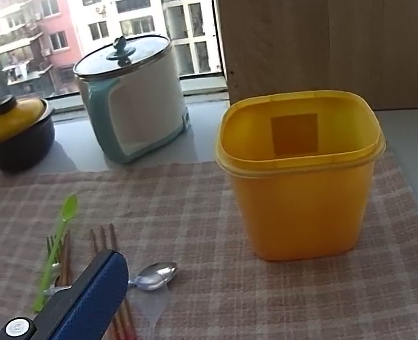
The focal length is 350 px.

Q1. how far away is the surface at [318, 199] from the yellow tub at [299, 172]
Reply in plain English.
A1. The straight-line distance between the yellow tub at [299, 172] and the surface at [318, 199] is 3.8 cm.

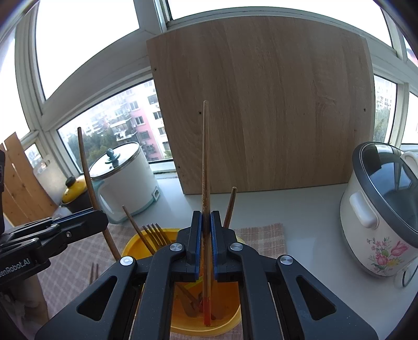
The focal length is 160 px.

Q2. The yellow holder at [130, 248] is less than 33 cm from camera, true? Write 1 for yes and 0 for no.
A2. 1

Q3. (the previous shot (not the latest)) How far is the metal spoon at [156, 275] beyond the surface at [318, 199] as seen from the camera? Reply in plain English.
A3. The offset in depth of the metal spoon at [156, 275] relative to the surface at [318, 199] is 7.5 cm.

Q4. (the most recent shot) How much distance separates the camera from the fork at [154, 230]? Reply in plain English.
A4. Along the camera's viewing axis, the fork at [154, 230] is 18.4 cm out.

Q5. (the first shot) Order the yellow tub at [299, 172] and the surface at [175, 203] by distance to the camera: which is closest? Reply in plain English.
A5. Of the yellow tub at [299, 172] and the surface at [175, 203], the one in front from the camera's view is the yellow tub at [299, 172].

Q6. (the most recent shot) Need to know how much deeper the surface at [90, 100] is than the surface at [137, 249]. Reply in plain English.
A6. How much farther the surface at [90, 100] is than the surface at [137, 249] from the camera: 20.7 cm.

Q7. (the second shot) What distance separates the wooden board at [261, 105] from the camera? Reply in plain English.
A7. The estimated depth of the wooden board at [261, 105] from the camera is 28.6 cm.

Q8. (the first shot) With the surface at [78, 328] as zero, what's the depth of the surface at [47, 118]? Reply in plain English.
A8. Seen from the camera, the surface at [47, 118] lies further off than the surface at [78, 328] by about 50.3 cm.

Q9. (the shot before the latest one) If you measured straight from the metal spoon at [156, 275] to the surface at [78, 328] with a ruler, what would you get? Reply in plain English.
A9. Between the metal spoon at [156, 275] and the surface at [78, 328], the distance is 27.9 cm.

